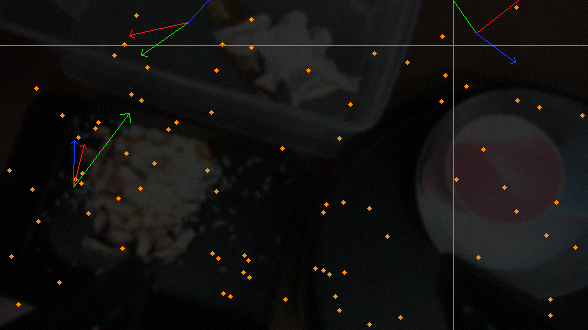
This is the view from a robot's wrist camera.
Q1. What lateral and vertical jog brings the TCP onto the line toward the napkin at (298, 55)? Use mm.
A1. right: 4; up: 43

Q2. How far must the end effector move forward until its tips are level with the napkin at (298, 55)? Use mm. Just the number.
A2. 215

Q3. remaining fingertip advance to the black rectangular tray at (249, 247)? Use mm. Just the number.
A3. 152

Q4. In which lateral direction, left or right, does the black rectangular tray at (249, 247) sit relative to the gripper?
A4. left

